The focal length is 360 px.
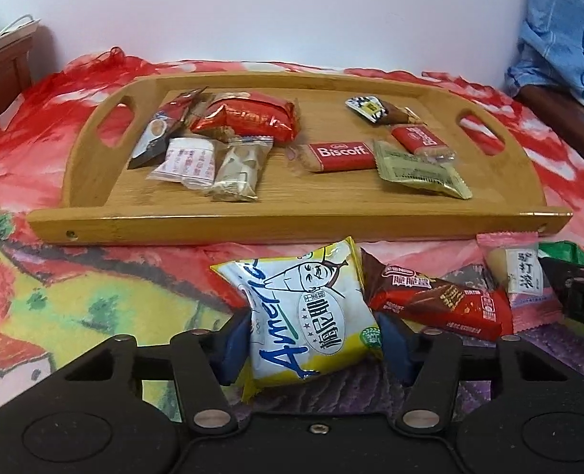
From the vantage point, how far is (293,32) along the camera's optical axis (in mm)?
562

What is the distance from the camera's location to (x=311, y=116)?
1.071ft

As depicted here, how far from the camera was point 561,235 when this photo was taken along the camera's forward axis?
0.767 feet

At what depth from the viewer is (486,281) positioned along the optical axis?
0.634 ft

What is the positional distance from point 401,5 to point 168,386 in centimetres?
66.8

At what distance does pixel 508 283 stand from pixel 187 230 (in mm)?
184

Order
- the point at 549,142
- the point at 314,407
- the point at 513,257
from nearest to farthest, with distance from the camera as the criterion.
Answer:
the point at 314,407 → the point at 513,257 → the point at 549,142

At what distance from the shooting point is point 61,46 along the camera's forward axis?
0.52 m

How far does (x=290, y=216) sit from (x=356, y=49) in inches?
20.89

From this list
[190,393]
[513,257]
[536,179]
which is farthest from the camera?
[536,179]

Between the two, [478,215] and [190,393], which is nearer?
[190,393]

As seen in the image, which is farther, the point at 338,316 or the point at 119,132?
the point at 119,132

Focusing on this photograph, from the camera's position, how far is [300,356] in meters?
0.14

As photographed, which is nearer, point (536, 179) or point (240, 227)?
point (240, 227)

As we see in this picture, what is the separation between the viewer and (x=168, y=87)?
1.194 feet

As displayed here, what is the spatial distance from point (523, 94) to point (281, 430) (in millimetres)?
727

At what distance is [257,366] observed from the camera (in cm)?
13.4

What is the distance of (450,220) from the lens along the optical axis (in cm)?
20.4

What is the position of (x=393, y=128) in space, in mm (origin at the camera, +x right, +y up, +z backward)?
(94, 102, -312)

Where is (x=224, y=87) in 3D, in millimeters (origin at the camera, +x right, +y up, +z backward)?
(-78, 168, -373)

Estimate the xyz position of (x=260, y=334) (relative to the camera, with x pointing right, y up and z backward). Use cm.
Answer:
(-1.3, -3.9, -14.1)

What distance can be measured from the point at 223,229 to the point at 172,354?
112mm

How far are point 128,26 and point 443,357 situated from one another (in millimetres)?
695
